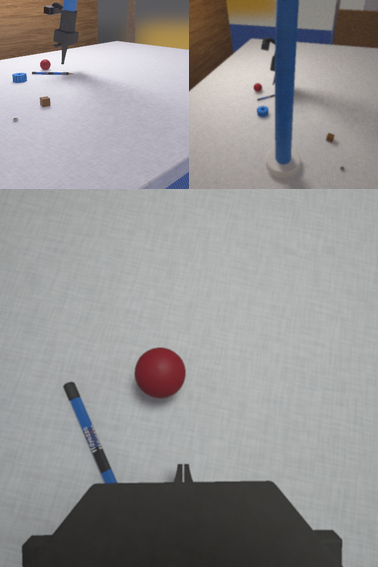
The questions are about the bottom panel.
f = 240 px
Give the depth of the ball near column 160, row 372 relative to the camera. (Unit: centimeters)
15 cm
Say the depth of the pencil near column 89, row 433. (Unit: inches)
7 in
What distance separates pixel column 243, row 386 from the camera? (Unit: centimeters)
19 cm
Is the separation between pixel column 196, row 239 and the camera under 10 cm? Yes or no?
no
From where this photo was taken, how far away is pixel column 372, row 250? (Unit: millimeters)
221 mm
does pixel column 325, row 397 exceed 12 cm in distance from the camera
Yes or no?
yes
